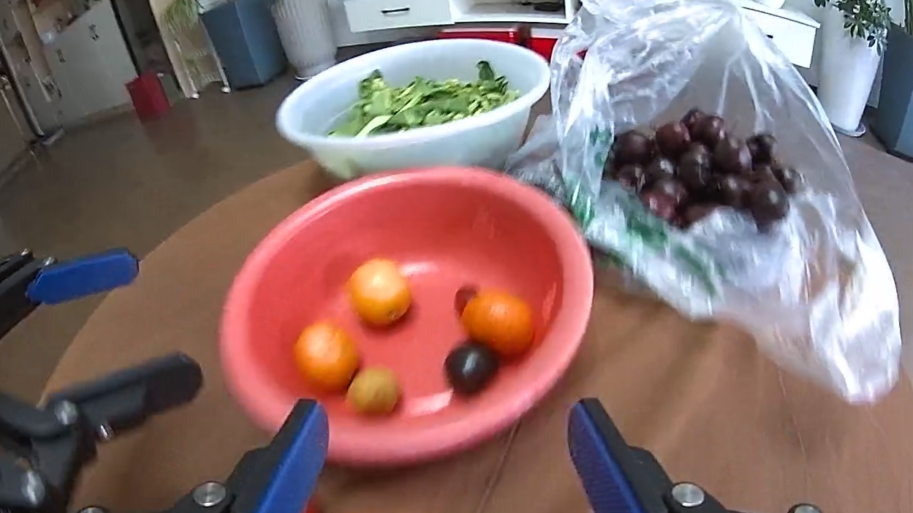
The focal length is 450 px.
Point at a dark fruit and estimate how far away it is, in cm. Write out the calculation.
Position in the image: (471, 365)
Edges: (451, 385), (488, 348)
Span in pixels = √((488 − 451)² + (385 − 348)²) = 52 px
True span ≈ 2.7 cm
Distance from the camera = focal length × true span ÷ span in pixels = 450 × 2.7 ÷ 52 = 23.4 cm
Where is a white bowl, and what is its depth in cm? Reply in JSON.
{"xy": [487, 138], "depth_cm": 30.8}
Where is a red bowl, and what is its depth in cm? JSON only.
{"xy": [455, 230], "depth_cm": 29.7}
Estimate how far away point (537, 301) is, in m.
0.248
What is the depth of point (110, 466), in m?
0.225
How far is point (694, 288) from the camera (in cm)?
22.8
